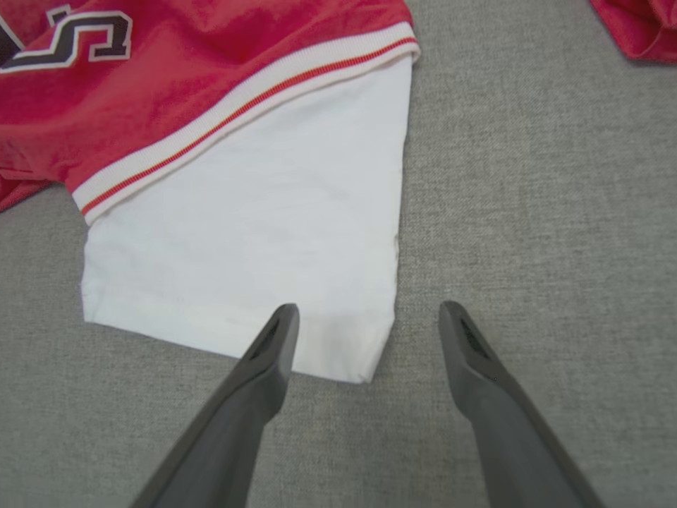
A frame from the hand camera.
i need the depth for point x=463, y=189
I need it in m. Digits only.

0.111

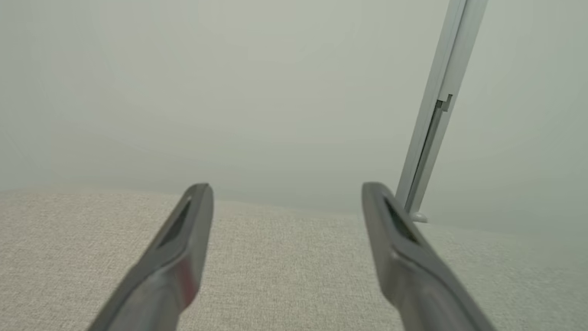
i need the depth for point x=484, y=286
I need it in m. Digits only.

0.375

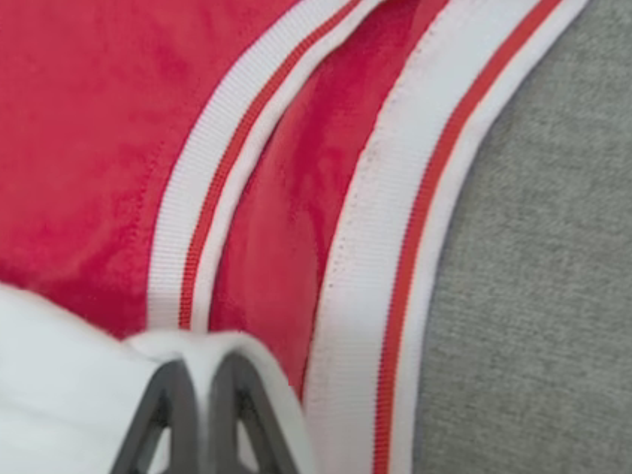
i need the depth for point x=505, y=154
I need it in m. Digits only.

0.155

